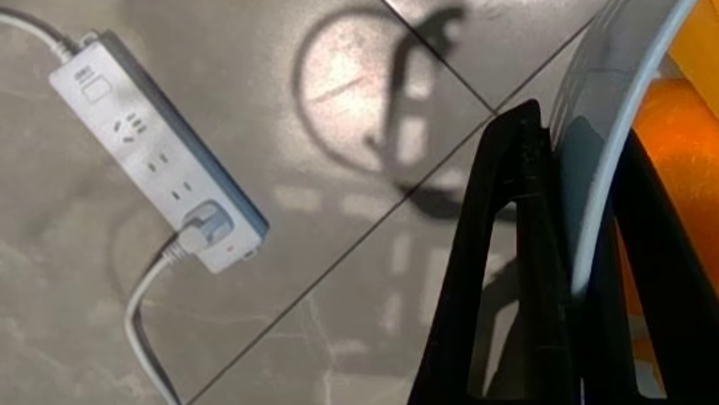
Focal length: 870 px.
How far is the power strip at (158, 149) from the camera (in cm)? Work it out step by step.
Real span: about 21.0 cm
Edge pixels: (78, 54), (249, 256)
Span in the image = sqrt((249 - 78)^2 + (256 - 54)^2) = 265 px
Distance = focal length * real span / span in the image = 870 * 21.0 / 265 = 68.9 cm
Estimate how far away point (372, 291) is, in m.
0.79
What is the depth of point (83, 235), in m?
0.75
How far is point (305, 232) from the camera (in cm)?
76.4
